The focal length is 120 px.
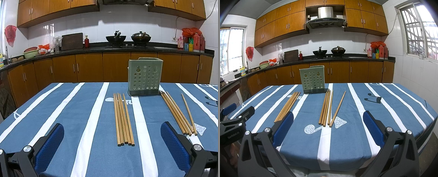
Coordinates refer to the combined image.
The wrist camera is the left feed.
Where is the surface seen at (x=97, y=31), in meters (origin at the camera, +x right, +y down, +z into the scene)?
(-0.206, -1.009, 1.891)

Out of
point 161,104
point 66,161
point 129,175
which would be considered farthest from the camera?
point 161,104

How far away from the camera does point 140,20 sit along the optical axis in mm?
1780

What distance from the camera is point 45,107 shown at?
0.381m

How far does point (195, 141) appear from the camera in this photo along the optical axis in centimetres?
19.7

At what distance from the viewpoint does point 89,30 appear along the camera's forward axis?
1890 mm

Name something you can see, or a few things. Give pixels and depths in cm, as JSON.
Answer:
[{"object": "table", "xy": [67, 156], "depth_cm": 19.8}, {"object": "kitchen counter", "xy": [131, 48], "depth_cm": 150.8}, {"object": "green perforated utensil holder", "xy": [144, 77], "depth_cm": 42.6}]

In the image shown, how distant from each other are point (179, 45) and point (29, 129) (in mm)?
2387

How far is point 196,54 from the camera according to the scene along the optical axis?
140.5 centimetres

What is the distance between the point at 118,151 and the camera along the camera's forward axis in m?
0.212

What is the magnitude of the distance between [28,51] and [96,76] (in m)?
1.445

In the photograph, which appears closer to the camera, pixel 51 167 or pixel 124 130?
pixel 51 167

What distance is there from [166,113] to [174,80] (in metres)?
1.512

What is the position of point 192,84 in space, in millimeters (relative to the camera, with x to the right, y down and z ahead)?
(490, -25, 553)

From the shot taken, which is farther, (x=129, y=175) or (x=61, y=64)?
(x=61, y=64)

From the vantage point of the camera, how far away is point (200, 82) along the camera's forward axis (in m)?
1.556

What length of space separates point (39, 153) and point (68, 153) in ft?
0.546

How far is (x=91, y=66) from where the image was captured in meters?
1.558
